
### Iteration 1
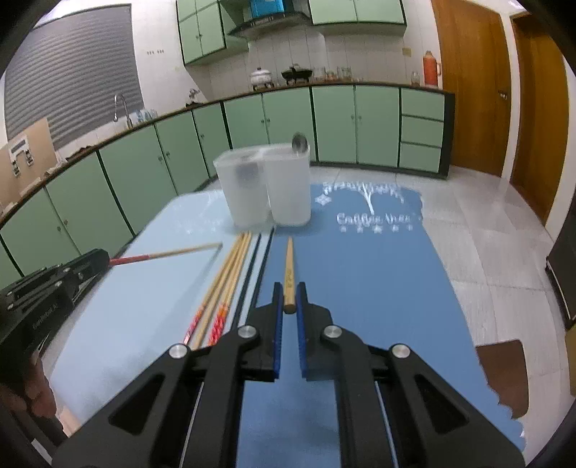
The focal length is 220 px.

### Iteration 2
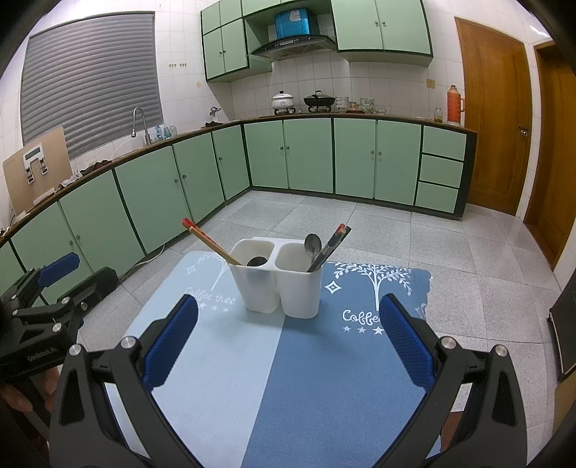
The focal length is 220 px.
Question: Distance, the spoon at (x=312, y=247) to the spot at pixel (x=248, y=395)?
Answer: 10.1 inches

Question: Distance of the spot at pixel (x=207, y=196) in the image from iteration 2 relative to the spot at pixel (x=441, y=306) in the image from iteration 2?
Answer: 74.8 inches

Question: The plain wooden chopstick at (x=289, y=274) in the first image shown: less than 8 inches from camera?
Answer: yep

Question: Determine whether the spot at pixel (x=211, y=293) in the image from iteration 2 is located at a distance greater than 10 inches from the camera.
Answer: yep

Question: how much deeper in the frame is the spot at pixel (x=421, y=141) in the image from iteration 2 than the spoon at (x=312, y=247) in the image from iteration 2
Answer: 39.5 inches

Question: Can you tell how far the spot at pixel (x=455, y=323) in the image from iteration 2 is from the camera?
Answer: 30.8 inches

